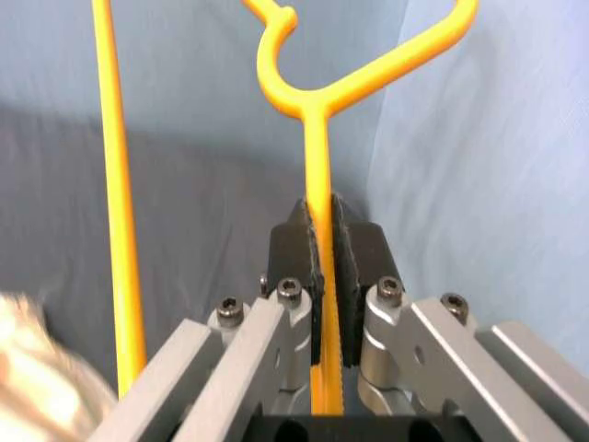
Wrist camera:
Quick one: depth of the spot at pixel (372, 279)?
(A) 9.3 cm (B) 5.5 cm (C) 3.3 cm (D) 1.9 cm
(A)
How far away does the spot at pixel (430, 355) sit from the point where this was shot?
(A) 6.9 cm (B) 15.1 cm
(A)
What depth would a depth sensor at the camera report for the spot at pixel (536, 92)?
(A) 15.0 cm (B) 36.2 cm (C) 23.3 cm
(A)
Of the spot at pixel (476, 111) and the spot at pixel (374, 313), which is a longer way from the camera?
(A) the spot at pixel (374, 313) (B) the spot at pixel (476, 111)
(B)
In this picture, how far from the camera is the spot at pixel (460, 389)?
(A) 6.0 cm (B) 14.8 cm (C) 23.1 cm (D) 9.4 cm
(A)
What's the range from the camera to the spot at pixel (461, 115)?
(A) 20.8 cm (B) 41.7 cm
(A)
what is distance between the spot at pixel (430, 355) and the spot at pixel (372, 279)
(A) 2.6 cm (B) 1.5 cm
(A)
